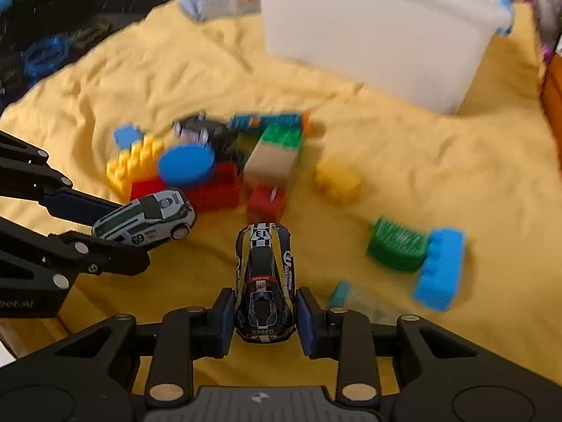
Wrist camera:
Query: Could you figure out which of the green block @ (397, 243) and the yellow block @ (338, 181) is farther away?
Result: The yellow block is the more distant one.
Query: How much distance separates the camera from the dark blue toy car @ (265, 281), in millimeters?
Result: Somewhere near 136 millimeters.
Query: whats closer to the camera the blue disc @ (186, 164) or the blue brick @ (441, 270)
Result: That would be the blue brick.
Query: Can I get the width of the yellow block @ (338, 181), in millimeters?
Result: Looks like 40 millimeters.
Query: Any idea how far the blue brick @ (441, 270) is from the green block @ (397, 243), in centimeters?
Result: Roughly 3.2 centimeters.
